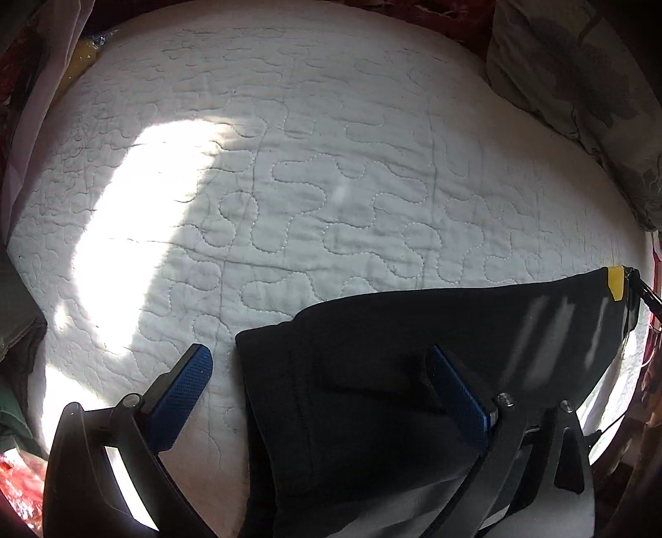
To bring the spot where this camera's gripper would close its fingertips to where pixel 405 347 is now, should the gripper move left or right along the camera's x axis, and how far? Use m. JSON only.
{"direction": "right", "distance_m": 0.048}

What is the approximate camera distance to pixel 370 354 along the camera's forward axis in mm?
128

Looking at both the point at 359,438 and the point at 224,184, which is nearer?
the point at 359,438

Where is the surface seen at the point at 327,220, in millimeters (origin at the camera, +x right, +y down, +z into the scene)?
(5, -29, 146)

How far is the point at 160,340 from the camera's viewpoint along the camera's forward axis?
13.7cm

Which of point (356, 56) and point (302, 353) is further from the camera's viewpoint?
point (356, 56)

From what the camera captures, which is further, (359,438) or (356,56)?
(356,56)

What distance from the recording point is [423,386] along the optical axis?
12.3 cm

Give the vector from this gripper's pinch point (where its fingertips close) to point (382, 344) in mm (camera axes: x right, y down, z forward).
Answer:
(34, 5, -2)

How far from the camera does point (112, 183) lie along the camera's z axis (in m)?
0.14

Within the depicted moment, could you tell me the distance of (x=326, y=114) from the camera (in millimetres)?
151

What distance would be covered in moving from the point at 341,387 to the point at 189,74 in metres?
0.27

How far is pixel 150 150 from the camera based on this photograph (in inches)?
5.71

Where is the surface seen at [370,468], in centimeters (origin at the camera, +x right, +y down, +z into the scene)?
(2.9, 11.2, 11.0)

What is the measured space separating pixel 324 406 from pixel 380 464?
5.1cm

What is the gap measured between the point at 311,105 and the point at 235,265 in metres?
0.12

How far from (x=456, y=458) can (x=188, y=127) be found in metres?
0.29

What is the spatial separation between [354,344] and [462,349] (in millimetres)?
68

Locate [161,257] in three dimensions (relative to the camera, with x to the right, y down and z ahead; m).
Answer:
(-0.101, -0.009, 0.140)

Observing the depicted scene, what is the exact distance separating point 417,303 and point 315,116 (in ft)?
0.45

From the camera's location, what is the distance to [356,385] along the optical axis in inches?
4.86

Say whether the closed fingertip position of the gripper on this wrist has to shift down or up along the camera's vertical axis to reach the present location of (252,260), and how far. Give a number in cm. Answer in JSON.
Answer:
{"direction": "up", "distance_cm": 4.1}

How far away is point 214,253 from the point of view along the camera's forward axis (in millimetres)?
142

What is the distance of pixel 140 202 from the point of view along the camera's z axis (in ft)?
0.47

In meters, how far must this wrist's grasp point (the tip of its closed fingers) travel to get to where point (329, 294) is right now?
0.03
